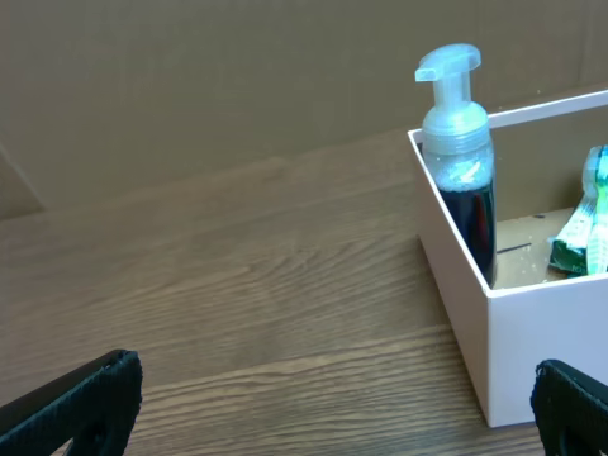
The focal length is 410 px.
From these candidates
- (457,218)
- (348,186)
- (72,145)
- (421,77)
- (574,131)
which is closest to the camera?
(421,77)

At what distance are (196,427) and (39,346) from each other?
20.2 centimetres

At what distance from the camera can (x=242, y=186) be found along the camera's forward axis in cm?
55.3

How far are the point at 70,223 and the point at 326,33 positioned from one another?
431 mm

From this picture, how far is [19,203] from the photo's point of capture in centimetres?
64.2

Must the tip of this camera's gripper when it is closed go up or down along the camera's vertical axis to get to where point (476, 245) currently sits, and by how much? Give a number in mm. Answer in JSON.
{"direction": "up", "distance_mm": 23}

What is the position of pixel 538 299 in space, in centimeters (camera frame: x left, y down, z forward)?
(-9.7, 3.0, 16.3)

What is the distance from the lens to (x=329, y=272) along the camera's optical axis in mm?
361

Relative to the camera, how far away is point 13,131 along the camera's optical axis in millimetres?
579

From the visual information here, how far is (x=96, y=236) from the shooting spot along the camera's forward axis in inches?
21.19

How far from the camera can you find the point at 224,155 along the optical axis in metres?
0.606

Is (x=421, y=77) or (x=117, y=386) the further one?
(x=421, y=77)

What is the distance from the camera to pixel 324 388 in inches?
10.48

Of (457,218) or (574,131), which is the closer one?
(457,218)

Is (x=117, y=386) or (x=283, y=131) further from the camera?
(x=283, y=131)

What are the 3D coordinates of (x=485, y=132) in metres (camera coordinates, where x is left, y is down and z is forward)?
(-0.115, -0.060, 0.251)

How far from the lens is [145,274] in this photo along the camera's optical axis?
0.436 metres

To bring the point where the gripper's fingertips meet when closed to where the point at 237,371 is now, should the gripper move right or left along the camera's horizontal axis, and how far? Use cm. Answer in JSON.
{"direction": "left", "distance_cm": 5.3}

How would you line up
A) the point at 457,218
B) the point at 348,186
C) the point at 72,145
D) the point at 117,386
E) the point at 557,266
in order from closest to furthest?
the point at 117,386 → the point at 457,218 → the point at 557,266 → the point at 348,186 → the point at 72,145

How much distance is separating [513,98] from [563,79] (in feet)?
0.234

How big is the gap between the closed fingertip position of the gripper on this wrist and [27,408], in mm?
57

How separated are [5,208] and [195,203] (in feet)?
1.065

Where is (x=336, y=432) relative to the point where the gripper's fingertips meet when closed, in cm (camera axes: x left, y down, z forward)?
(-1.3, 8.6, 14.5)

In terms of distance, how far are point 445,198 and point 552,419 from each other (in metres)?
0.187

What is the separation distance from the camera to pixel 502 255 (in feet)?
1.058

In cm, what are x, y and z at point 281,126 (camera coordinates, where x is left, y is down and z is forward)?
(3.0, -14.3, 58.3)

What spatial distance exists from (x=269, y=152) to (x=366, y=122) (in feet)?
0.483
